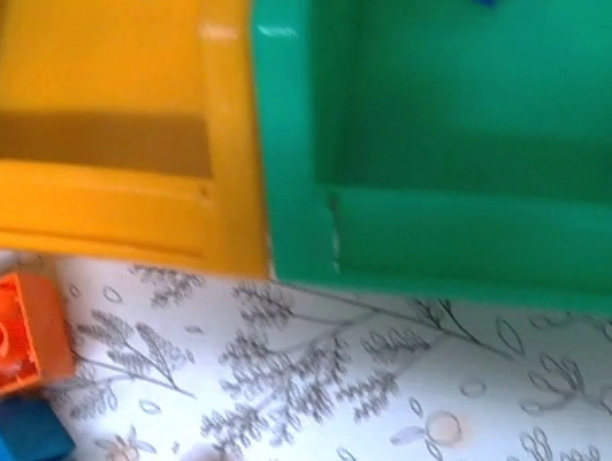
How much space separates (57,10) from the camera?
211 millimetres

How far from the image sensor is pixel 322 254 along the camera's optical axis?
0.146 meters

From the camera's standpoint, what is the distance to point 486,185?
180 millimetres

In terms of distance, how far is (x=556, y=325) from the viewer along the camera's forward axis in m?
0.173

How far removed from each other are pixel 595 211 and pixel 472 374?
61 millimetres

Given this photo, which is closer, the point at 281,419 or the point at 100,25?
the point at 281,419

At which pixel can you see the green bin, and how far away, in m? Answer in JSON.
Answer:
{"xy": [522, 236], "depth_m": 0.137}

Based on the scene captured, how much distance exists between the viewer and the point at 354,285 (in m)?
0.151

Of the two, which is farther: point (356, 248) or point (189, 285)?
point (189, 285)

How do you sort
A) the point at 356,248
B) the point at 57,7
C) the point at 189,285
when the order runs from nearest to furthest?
1. the point at 356,248
2. the point at 189,285
3. the point at 57,7

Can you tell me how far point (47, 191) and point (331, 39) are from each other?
0.078 metres

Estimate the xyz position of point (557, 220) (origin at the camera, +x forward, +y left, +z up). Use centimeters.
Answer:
(13.3, -5.2, 0.2)

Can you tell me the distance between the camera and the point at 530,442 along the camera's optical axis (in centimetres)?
16.8

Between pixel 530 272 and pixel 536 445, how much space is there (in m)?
0.056

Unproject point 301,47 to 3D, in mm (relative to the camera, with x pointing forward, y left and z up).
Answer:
(116, 1, 32)

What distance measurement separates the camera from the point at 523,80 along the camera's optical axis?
184 mm

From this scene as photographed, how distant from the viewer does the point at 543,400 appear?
0.556 ft

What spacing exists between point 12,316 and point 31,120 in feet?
0.218
